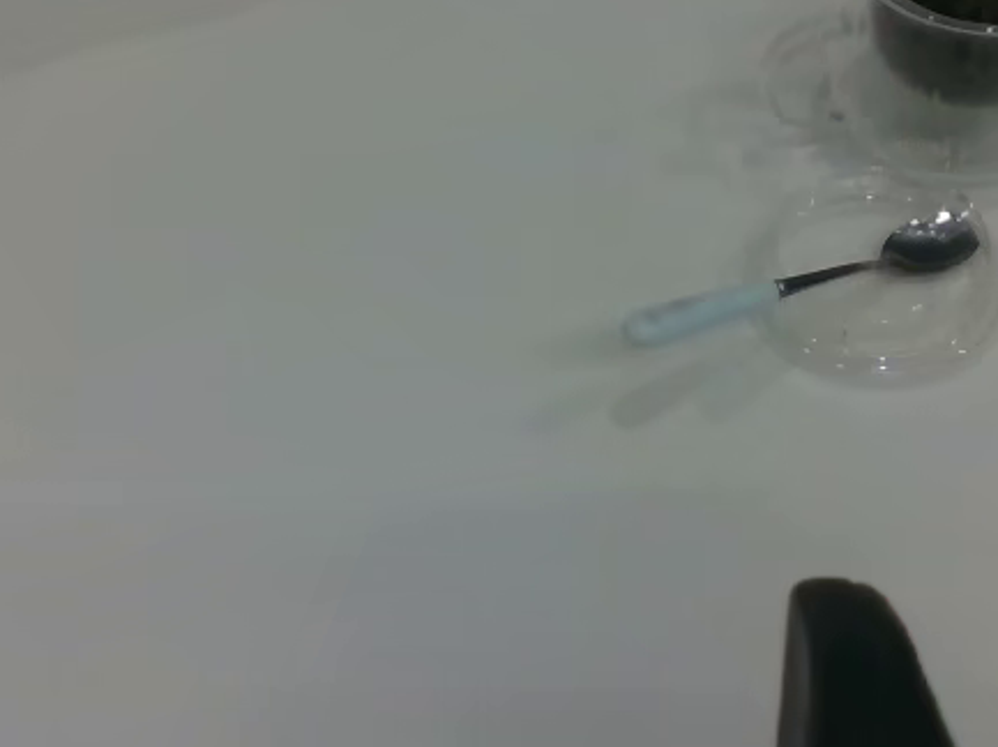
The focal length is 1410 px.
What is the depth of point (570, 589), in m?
0.428
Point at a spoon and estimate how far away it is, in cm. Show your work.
Pixel: (932, 245)
Edges: (625, 338), (973, 231)
Size in pixels = √((973 − 625)² + (338 − 231)²) = 364 px
Actual size ≈ 13.1 cm
Depth = focal length × actual size ÷ size in pixels = 1410 × 13.1 ÷ 364 = 50.7 cm
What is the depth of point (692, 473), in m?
0.451
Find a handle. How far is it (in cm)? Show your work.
Pixel: (655, 326)
Edges: (624, 336), (775, 286)
Size in pixels = √((775 − 624)² + (336 − 286)²) = 159 px
Actual size ≈ 5.7 cm
Depth = focal length × actual size ÷ size in pixels = 1410 × 5.7 ÷ 159 = 50.5 cm
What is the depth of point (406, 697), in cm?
41.0
